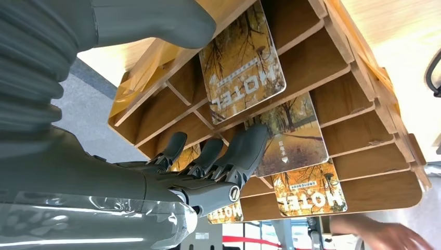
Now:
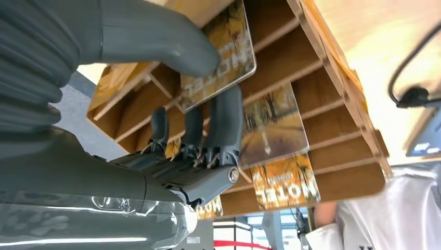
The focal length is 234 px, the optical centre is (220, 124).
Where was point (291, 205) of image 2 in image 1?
[315, 214]
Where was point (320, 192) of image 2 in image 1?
[347, 203]
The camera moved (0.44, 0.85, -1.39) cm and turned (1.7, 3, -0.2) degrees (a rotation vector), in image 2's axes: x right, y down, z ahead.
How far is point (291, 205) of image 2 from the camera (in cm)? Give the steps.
Match in image 1: (315, 214)
Lens distortion: small
With the camera's turn undone = (315, 214) rotated by (-1.7, -3, 0.2) degrees = (302, 221)
Shift in y = 221 - 205 = 16 px
Pixels from centre = 221 - 124 = 97 px
Depth = (focal length * move down - pixels from centre * move ahead) / shift = (234 * 0.85 - 97 * (-1.39)) / 16 = (198.9 - (-134.83)) / 16 = 333.73 / 16 = 20.9 cm
